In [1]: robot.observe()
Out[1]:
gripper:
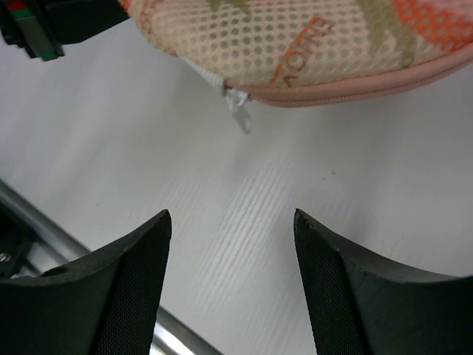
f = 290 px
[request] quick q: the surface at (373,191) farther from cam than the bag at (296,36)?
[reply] Yes
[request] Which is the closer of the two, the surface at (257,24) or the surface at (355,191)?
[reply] The surface at (257,24)
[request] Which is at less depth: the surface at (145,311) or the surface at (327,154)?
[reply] The surface at (145,311)
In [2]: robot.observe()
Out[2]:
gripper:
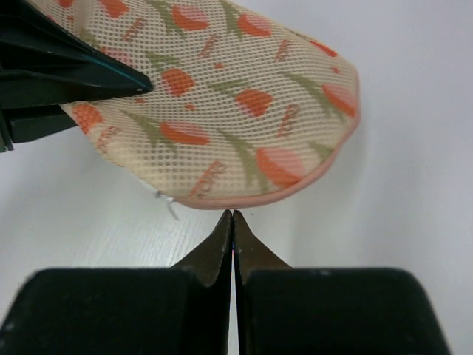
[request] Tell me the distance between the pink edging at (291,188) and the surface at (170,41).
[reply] About 0.132 meters
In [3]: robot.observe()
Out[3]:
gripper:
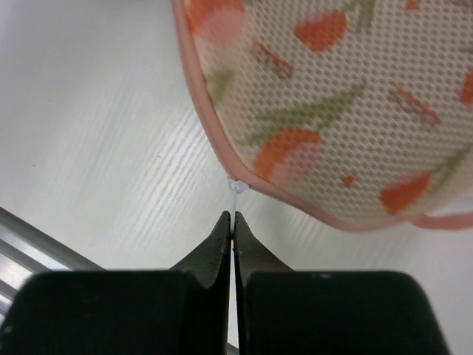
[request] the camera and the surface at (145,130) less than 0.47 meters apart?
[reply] Yes
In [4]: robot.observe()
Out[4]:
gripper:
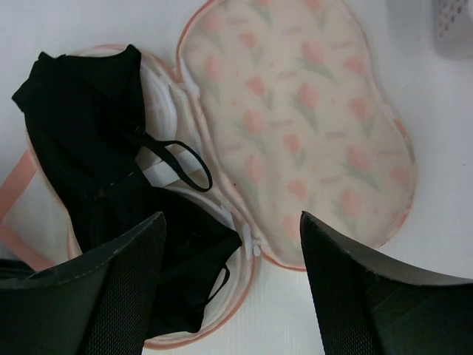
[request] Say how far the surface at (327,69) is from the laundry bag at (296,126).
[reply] About 0.069 meters
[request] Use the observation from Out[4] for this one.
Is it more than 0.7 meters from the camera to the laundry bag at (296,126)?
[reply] No
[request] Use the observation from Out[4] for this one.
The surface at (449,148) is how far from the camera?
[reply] About 0.294 meters
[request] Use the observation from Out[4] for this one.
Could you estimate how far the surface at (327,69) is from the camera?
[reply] About 0.306 meters
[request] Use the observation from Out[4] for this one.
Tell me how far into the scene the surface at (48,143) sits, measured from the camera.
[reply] About 0.287 meters
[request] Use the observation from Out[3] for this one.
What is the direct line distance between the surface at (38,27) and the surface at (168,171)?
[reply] About 0.145 meters
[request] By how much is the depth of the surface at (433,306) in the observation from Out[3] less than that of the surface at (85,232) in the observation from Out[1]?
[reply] 0.104 meters
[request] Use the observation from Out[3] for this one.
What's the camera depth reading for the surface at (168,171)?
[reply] About 0.208 meters
